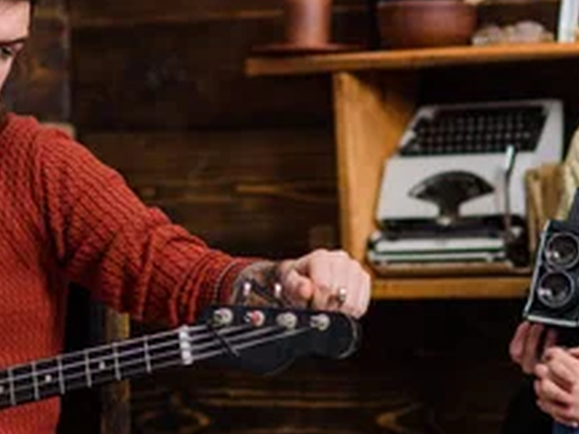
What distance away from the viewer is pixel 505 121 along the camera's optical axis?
14.0 ft

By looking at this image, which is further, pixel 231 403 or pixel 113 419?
pixel 231 403

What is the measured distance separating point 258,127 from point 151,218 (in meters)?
2.03

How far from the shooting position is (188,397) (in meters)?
4.78

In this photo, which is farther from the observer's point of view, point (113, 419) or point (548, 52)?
point (548, 52)

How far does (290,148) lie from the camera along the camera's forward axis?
15.3 ft

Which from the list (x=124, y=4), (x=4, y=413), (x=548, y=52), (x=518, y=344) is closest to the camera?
(x=4, y=413)

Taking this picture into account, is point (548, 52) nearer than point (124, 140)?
Yes

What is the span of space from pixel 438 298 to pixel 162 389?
0.72 m

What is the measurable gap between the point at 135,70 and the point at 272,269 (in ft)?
7.90

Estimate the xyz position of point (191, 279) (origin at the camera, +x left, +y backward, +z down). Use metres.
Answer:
(0.12, -2.55, 0.08)

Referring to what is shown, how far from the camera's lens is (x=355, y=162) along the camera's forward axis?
167 inches

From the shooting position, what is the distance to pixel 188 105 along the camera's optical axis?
4.76 metres

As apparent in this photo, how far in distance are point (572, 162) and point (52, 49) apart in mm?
1650

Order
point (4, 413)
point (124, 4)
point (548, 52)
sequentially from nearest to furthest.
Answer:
point (4, 413) < point (548, 52) < point (124, 4)

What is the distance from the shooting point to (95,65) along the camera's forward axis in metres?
4.84

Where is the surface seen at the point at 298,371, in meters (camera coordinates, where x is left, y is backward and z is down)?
(-0.02, -4.67, 0.34)

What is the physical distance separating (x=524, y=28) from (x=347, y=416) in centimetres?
99

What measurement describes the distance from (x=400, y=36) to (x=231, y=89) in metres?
0.62

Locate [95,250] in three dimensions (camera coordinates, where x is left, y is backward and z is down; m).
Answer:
(0.24, -2.66, 0.04)

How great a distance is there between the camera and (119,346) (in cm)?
240

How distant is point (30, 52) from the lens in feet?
15.7

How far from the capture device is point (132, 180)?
15.8 ft
